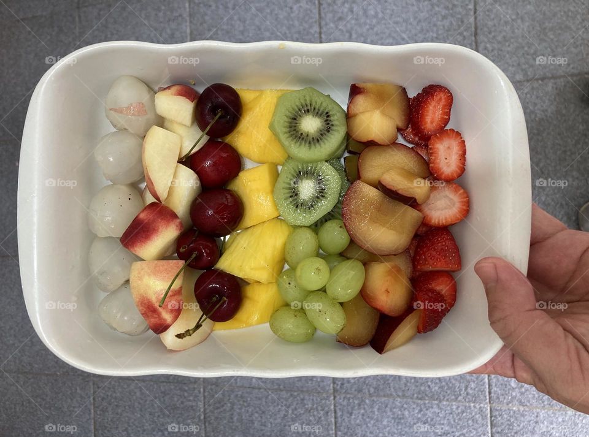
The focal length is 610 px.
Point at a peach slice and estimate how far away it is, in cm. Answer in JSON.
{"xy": [187, 318], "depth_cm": 35.9}
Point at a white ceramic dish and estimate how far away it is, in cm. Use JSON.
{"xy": [261, 67], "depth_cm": 35.4}
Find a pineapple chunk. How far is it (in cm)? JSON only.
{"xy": [257, 127], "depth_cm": 35.9}
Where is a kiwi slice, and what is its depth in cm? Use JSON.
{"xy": [308, 125], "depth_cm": 35.4}
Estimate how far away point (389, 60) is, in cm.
34.3
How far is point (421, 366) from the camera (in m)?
0.337
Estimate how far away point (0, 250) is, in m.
0.474
